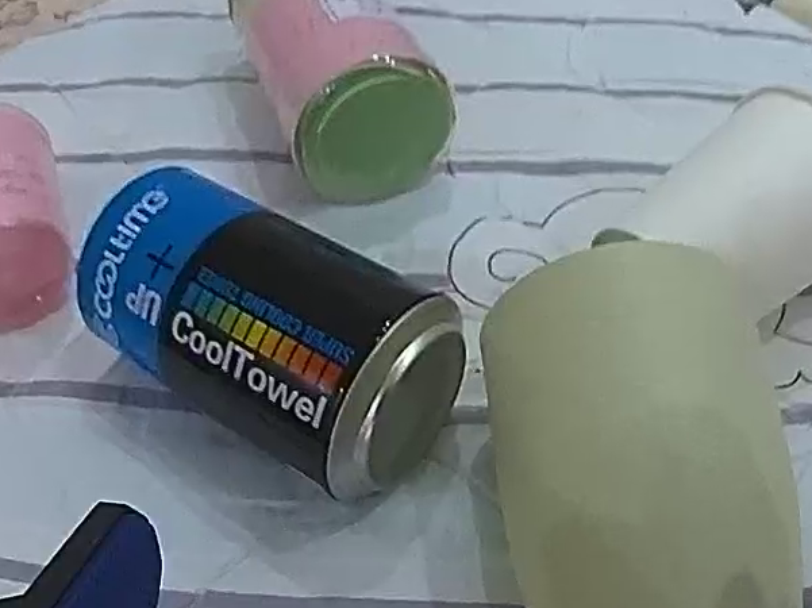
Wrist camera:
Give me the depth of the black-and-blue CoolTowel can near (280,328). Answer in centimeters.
approximately 21.0 cm
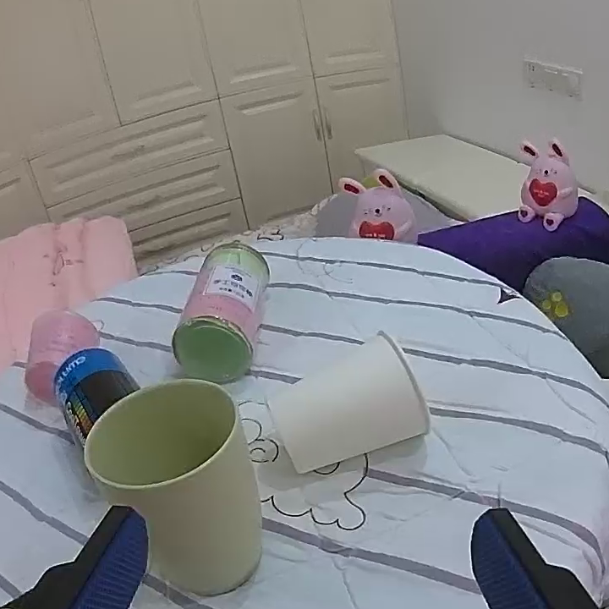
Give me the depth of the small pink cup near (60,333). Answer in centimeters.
approximately 43.1 cm
